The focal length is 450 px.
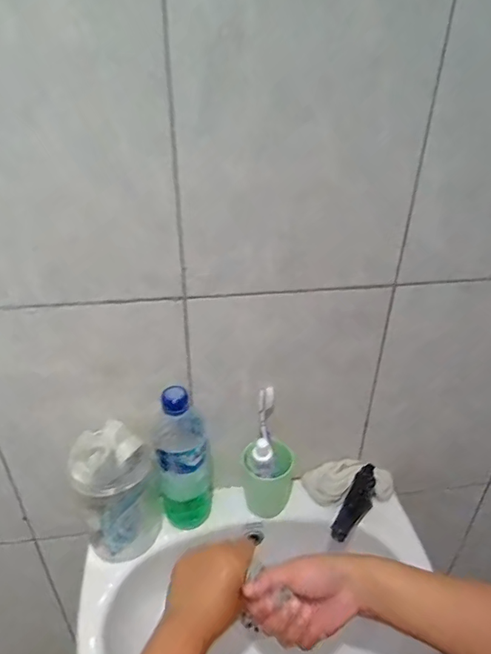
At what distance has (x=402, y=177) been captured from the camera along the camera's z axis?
18.36 inches

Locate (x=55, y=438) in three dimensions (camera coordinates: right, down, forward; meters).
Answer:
(-0.242, 0.142, 0.574)

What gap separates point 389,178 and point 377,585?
402mm

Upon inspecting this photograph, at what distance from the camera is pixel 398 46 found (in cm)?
39.9

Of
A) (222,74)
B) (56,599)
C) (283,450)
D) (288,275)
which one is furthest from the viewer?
(56,599)

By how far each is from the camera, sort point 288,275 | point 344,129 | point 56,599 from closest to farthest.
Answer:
point 344,129
point 288,275
point 56,599

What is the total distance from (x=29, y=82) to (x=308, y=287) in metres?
0.33

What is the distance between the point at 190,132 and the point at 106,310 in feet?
0.69

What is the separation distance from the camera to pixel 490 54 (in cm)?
48.7

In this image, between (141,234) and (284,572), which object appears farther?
(141,234)

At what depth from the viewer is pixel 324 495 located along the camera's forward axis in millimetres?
642

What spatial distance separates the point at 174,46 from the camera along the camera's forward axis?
37.9 cm

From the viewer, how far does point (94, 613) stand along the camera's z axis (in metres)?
0.53

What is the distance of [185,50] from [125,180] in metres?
0.12

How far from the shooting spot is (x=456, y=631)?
0.39m

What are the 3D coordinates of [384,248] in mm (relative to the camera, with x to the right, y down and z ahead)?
(153, -86, 495)

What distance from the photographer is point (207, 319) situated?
542 millimetres

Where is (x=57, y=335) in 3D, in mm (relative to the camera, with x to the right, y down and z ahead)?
(-210, 9, 503)

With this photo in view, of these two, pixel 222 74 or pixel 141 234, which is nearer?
pixel 222 74

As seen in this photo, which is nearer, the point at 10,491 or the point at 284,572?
the point at 284,572

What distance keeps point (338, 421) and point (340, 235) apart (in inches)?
11.25

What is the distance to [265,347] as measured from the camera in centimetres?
56.8

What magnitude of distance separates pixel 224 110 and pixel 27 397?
1.284ft
